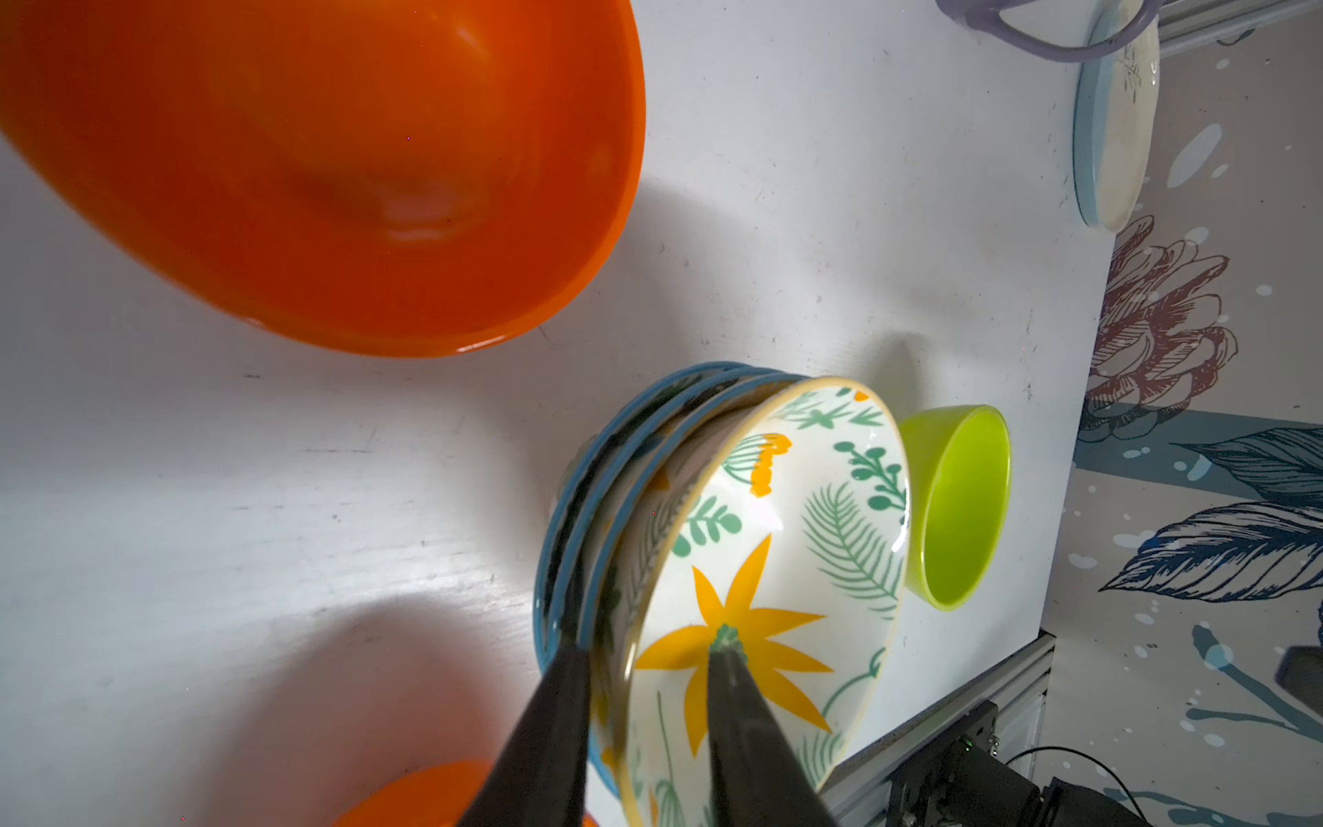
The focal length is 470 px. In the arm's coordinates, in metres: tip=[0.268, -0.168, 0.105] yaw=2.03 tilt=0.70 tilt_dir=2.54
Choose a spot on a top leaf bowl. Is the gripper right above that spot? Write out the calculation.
Top leaf bowl: at (769, 575)
Going straight down, the gripper lands at: (505, 521)
Gap right in the image ≈ 0.078 m
Gap up in the image ≈ -0.021 m
Image right, in the arm's axes = (cos(yaw), sin(yaw)) = (cos(2.03), sin(2.03)) = (-0.443, 0.896)
Image up, in the arm's axes = (-sin(yaw), cos(yaw)) = (-0.896, -0.443)
Move = gap right × image right + gap up × image up = 0.078 × (-0.443, 0.896) + (-0.021) × (-0.896, -0.443) = (-0.016, 0.079) m
Target = tip + move = (0.268, -0.168) + (-0.016, 0.079) = (0.252, -0.089) m
Distance to move = √((-0.016)² + 0.079²) = 0.081 m
Lined up (within 0.02 m)? 0.081 ≥ 0.02, so no
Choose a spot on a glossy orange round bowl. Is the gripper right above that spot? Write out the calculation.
Glossy orange round bowl: at (369, 167)
Going straight down, the gripper lands at: (505, 521)
Gap right in the image ≈ -0.034 m
Gap up in the image ≈ 0.105 m
Image right, in the arm's axes = (cos(yaw), sin(yaw)) = (cos(2.03), sin(2.03)) = (-0.443, 0.896)
Image up, in the arm's axes = (-sin(yaw), cos(yaw)) = (-0.896, -0.443)
Move = gap right × image right + gap up × image up = -0.034 × (-0.443, 0.896) + 0.105 × (-0.896, -0.443) = (-0.079, -0.077) m
Target = tip + move = (0.268, -0.168) + (-0.079, -0.077) = (0.189, -0.245) m
Distance to move = √((-0.079)² + (-0.077)²) = 0.110 m
Lined up (within 0.02 m)? 0.110 ≥ 0.02, so no
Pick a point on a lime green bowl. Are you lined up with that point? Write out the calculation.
Lime green bowl: at (948, 495)
Going straight down, the gripper lands at: (505, 521)
Gap right in the image ≈ 0.273 m
Gap up in the image ≈ -0.037 m, after correcting for the viewing angle (in raw pixels, the point is above the landing spot)
Image right, in the arm's axes = (cos(yaw), sin(yaw)) = (cos(2.03), sin(2.03)) = (-0.443, 0.896)
Image up, in the arm's axes = (-sin(yaw), cos(yaw)) = (-0.896, -0.443)
Move = gap right × image right + gap up × image up = 0.273 × (-0.443, 0.896) + (-0.037) × (-0.896, -0.443) = (-0.088, 0.261) m
Target = tip + move = (0.268, -0.168) + (-0.088, 0.261) = (0.180, 0.093) m
Distance to move = √((-0.088)² + 0.261²) = 0.275 m
Lined up (within 0.02 m)? 0.275 ≥ 0.02, so no
